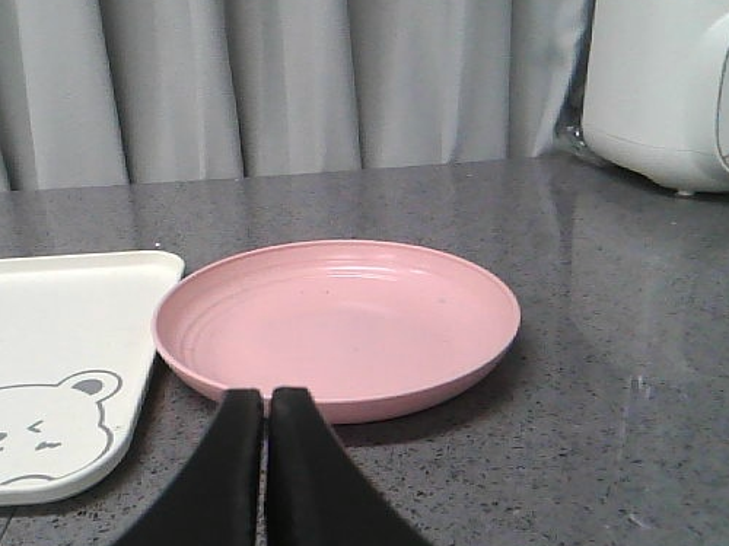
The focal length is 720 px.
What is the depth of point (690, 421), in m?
0.325
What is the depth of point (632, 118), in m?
0.618
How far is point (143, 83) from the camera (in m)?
0.770
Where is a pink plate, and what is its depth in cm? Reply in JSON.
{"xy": [387, 328], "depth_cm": 41.5}
